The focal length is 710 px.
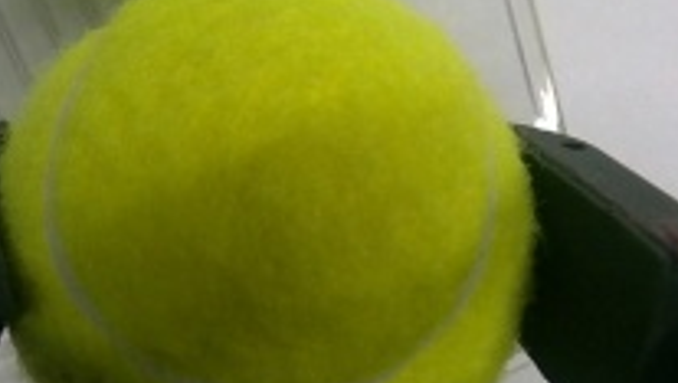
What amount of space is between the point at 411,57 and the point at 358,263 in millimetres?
24

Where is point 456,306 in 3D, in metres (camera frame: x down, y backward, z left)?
(0.012, -0.078, -0.012)

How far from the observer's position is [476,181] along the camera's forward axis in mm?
80

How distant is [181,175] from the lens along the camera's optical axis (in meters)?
0.069

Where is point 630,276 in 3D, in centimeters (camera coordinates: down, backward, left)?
(0.9, -8.2, -3.1)

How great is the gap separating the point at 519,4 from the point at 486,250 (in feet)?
0.413

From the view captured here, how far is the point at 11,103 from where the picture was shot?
156mm

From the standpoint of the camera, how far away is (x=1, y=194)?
3.25 inches

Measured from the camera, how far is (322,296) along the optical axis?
0.071 m

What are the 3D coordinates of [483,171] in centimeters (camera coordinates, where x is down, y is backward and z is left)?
(-0.2, -8.2, -1.5)

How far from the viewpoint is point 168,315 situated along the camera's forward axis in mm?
70

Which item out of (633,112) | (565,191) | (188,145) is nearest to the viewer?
(188,145)

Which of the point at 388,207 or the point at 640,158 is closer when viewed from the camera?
the point at 388,207

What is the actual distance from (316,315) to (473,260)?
1.9 centimetres

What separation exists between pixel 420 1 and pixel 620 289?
0.115 metres

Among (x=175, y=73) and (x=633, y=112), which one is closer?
(x=175, y=73)

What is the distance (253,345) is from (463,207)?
0.026 metres

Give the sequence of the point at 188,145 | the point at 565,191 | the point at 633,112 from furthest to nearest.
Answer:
the point at 633,112, the point at 565,191, the point at 188,145

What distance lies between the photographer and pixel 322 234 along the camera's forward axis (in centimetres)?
7.0

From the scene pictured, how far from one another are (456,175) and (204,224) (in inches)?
1.07

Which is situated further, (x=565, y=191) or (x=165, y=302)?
(x=565, y=191)

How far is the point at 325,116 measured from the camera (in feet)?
0.235

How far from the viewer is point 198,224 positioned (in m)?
0.069
